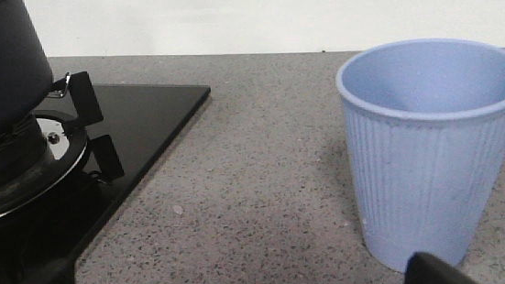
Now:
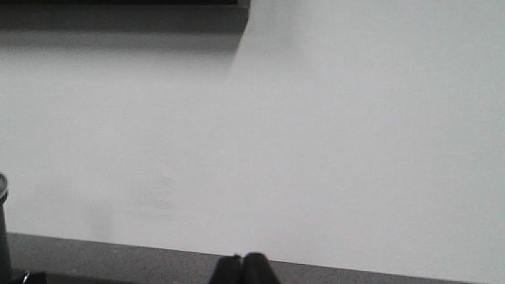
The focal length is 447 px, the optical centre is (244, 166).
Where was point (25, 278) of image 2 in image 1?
[68, 78]
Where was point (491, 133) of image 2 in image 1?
out of view
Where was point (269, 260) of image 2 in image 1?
[327, 52]
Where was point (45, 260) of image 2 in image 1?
[93, 76]
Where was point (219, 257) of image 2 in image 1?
[271, 56]
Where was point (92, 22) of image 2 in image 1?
out of view
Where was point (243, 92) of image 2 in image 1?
out of view
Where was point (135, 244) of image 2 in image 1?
[180, 53]
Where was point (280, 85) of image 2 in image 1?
out of view
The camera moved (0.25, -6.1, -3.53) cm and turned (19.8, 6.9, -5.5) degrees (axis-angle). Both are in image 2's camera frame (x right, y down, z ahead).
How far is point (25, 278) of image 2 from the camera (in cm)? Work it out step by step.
In image 1: (68, 78)
Lens distortion: small
Without the rotation = (68, 78) rotated by (-19.8, -6.9, 5.5) degrees = (8, 214)
Shift in y = 214 − 278 = -64 px
Pixels from centre = 214 − 166 = 48 px
Depth = (focal length × move down − pixels from centre × move ahead) / shift = (447 × (-6.1) − 48 × (-3.53)) / (-64) = (-2726.7 − (-169.44)) / (-64) = -2557.26 / (-64) = 40.0 cm
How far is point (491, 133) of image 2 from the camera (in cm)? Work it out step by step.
In image 1: out of view, so can't triangulate
Estimated depth ≈ 48.0 cm
